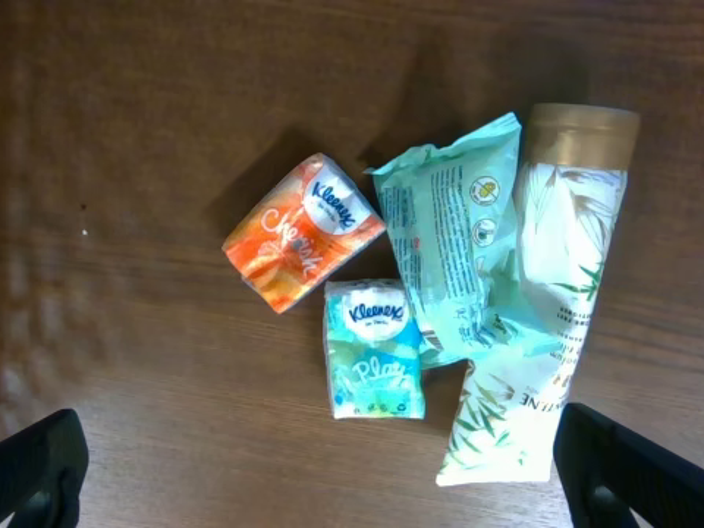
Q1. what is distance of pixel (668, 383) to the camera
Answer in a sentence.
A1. From the viewpoint of this photo, pixel (668, 383) is 289 mm away.

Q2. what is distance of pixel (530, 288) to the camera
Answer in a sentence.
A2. From the viewpoint of this photo, pixel (530, 288) is 234 mm away.

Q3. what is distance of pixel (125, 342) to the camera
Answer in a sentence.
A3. From the viewpoint of this photo, pixel (125, 342) is 290 mm away.

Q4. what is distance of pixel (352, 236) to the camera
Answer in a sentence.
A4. From the viewpoint of this photo, pixel (352, 236) is 248 mm away.

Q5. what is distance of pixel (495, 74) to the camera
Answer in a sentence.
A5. From the viewpoint of this photo, pixel (495, 74) is 258 mm away.

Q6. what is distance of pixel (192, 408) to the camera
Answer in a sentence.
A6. From the viewpoint of this photo, pixel (192, 408) is 297 mm away.

